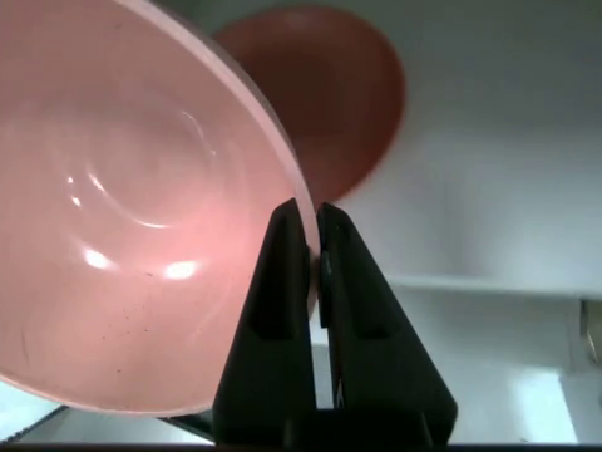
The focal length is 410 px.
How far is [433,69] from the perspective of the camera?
0.220 metres

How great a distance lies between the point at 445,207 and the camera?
19.7cm

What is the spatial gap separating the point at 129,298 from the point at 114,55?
0.309 ft

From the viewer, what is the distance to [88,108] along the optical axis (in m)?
0.144

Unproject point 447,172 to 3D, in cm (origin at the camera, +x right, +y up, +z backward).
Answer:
(7.1, 2.6, -20.2)

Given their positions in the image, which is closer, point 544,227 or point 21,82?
point 21,82

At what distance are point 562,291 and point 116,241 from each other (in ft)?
0.635

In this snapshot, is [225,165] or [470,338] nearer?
[225,165]

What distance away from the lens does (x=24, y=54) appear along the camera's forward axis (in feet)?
0.418

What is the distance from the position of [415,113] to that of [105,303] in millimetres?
175

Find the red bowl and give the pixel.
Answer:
(334, 101)

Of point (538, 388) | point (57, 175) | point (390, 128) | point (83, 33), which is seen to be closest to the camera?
point (83, 33)

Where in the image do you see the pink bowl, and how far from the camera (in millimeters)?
[95,214], 164 millimeters

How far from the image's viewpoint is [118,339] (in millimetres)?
159

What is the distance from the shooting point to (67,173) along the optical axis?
0.157 meters

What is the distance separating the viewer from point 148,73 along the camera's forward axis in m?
0.129

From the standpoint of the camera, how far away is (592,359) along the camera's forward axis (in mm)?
322

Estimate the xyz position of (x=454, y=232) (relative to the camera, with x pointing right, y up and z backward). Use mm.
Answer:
(71, -3, -193)

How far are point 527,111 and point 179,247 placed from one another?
0.174m
